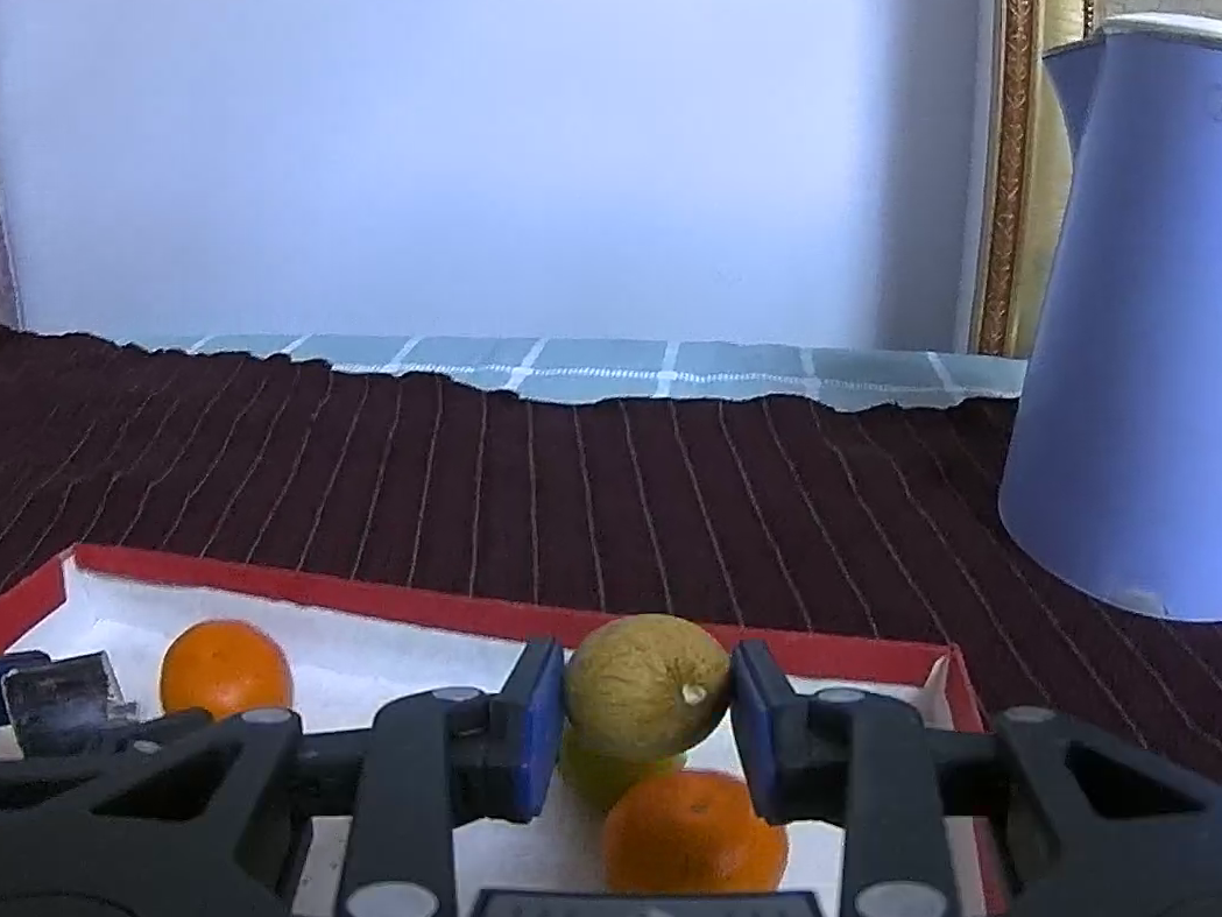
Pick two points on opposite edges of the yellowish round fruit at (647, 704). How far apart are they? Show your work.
Actual size ≈ 2.4 cm
Opposite edges: (647, 614), (647, 761)
Size in pixels = 761 − 614 = 147 px
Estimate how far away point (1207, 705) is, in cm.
25.5
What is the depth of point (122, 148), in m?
0.857
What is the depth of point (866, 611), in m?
0.317
